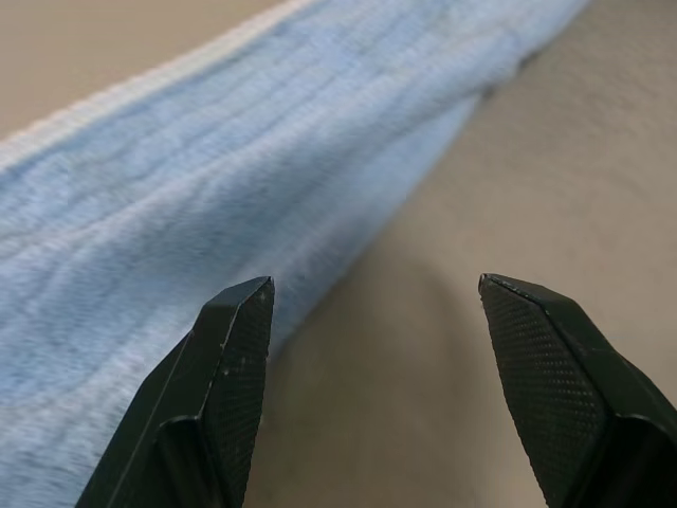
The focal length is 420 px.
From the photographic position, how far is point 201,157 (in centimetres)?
12.8

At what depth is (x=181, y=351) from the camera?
6.8cm

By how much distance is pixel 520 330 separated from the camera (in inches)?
3.29

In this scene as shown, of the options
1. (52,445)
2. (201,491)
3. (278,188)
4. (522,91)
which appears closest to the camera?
(201,491)

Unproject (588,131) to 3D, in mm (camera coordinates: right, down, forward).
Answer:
(109, -54, 180)

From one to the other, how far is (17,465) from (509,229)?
0.506ft

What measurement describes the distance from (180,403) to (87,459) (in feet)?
0.15

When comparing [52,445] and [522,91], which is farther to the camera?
[522,91]

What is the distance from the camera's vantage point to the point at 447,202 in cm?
15.4

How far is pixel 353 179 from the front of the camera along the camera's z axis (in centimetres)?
14.4

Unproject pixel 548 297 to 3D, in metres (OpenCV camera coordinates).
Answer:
(0.040, 0.008, 0.079)

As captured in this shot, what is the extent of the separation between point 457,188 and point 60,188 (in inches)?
5.09

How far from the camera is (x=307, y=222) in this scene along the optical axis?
0.13 meters

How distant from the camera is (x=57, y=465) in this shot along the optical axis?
84 millimetres

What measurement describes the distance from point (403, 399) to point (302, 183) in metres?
0.07

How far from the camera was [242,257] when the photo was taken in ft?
0.42

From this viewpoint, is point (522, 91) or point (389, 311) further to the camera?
point (522, 91)

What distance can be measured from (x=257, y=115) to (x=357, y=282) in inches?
2.56

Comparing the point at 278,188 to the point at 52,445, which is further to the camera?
the point at 278,188

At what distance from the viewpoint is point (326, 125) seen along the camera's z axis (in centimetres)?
14.0

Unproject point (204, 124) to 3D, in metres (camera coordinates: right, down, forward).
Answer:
(-0.044, -0.043, 0.136)

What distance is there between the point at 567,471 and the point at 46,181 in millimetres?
139

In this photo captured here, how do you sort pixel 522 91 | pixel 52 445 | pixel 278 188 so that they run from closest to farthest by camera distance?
pixel 52 445 → pixel 278 188 → pixel 522 91
